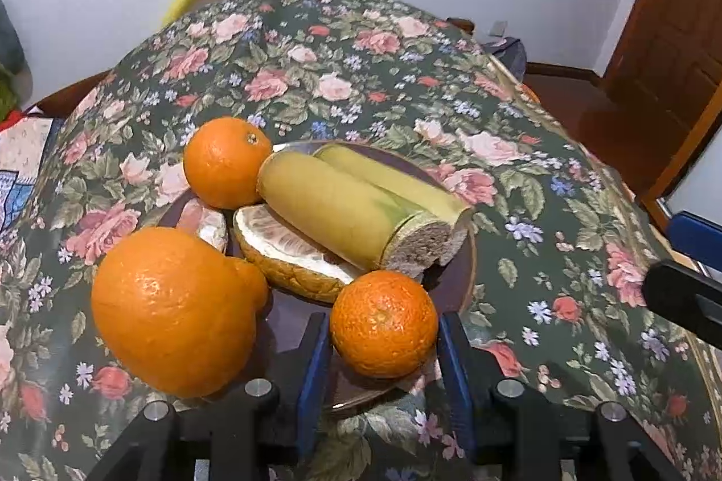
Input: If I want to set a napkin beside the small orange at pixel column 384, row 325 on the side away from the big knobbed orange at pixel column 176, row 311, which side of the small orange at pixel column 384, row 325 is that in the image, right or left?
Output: right
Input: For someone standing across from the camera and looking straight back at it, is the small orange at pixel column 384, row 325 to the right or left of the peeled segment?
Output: left
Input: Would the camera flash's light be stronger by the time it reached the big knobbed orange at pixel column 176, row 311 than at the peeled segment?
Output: yes
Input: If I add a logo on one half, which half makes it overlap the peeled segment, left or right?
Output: left
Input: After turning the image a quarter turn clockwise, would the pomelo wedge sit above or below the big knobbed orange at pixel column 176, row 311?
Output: below
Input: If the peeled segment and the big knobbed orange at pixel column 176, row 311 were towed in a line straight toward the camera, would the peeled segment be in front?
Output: no
